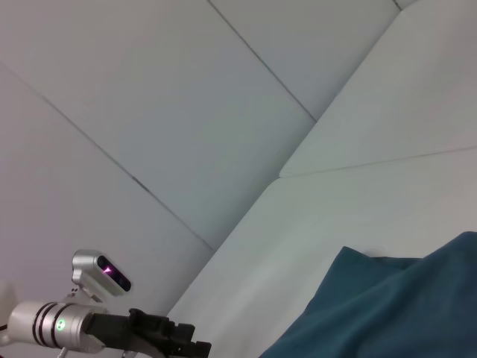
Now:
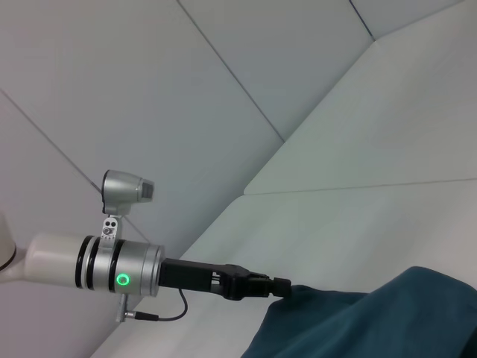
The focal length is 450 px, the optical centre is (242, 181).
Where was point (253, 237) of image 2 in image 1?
[295, 217]
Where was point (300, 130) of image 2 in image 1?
[332, 108]
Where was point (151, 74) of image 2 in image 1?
[181, 67]
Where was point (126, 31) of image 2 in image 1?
[153, 27]
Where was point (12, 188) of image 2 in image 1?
[61, 188]
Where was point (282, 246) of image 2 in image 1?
[325, 223]
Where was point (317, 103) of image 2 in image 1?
[347, 79]
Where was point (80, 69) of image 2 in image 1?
[113, 68]
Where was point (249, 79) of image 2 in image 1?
[276, 62]
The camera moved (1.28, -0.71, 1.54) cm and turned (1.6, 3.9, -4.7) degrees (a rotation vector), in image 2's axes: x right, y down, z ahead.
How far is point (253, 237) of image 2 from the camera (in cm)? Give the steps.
In image 1: (295, 217)
Lens distortion: small
With the camera's turn undone = (295, 217) rotated by (-1.6, -3.9, 4.7) degrees = (261, 232)
Shift in x = 261 − 253 = 8 px, too small to triangulate
Depth by eye ≈ 77.5 cm
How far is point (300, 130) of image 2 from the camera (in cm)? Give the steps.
In image 1: (332, 108)
Lens distortion: small
With the camera's turn undone = (332, 108) rotated by (-1.6, -3.9, 4.7) degrees = (305, 128)
Shift in x = 305 − 300 = 5 px, too small to triangulate
Depth by eye ≈ 105.3 cm
